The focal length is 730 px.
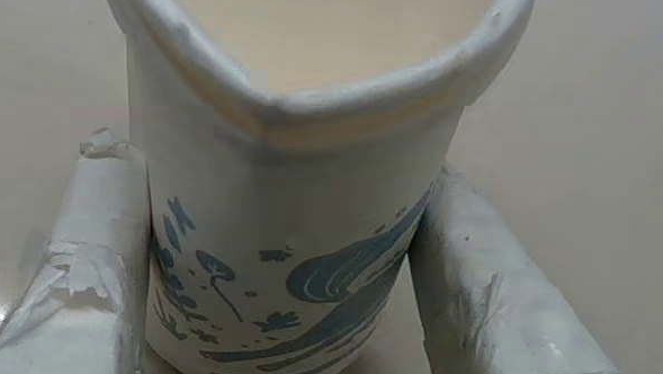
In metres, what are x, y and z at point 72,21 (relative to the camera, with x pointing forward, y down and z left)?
(0.199, -0.046, 0.072)

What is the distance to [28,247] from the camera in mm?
158

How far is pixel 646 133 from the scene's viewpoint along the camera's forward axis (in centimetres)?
20.9

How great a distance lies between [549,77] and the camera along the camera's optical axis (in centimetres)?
21.6

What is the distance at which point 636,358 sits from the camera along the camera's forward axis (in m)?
0.170

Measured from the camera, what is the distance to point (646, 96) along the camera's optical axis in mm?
217

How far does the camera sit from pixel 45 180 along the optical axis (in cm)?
16.8

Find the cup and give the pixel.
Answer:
(270, 292)

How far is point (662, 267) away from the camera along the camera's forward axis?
18.5 centimetres

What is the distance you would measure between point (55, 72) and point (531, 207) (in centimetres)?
12.6

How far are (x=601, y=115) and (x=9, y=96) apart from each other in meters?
0.157

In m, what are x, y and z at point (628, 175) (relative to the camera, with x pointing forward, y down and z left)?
(0.200, -0.003, -0.074)

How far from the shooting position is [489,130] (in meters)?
0.201
